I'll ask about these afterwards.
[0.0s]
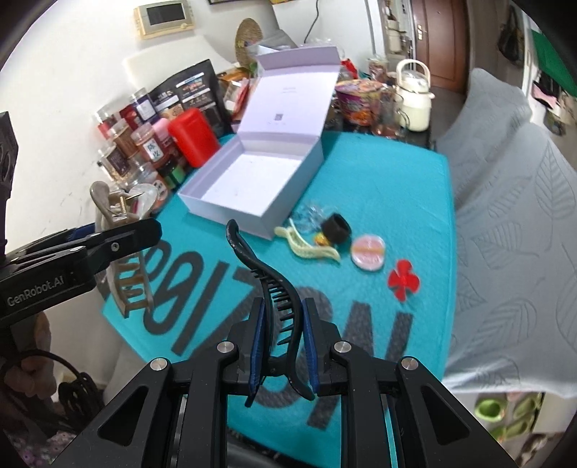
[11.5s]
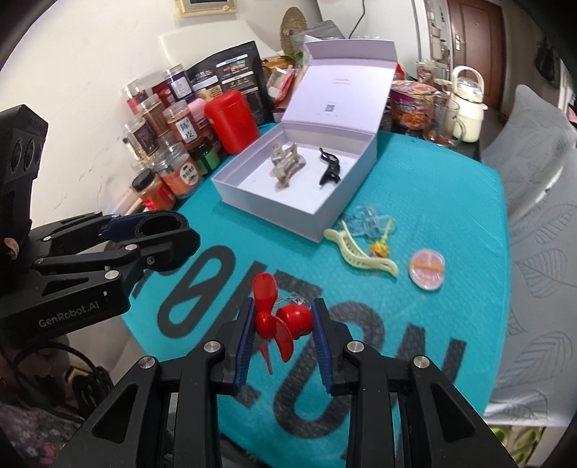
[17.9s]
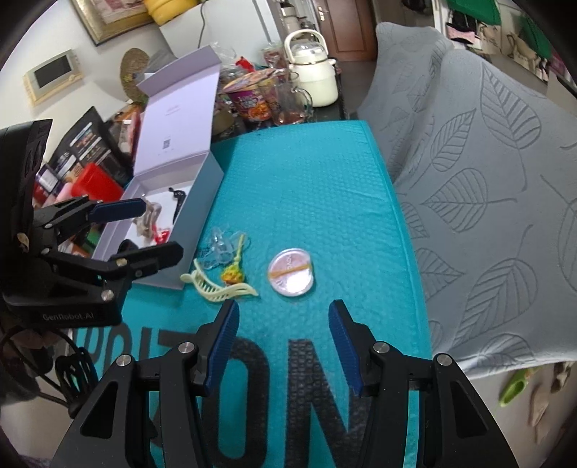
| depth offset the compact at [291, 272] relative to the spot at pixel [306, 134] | -12.4 cm |
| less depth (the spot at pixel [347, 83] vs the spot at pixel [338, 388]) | the spot at pixel [338, 388] |
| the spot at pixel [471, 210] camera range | 22.3 cm |
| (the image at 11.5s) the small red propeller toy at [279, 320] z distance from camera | 10.1 cm |
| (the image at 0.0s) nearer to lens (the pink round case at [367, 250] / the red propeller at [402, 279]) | the red propeller |
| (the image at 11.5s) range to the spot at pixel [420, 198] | 30.6 cm |
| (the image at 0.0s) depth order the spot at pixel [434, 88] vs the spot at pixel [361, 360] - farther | the spot at pixel [434, 88] |
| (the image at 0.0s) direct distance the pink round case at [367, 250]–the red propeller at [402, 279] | 6.9 cm |
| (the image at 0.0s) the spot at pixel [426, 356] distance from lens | 20.7 cm |
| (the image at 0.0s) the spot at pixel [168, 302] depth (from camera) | 34.0 cm |
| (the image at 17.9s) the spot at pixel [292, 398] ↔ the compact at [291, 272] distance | 13.5 cm |
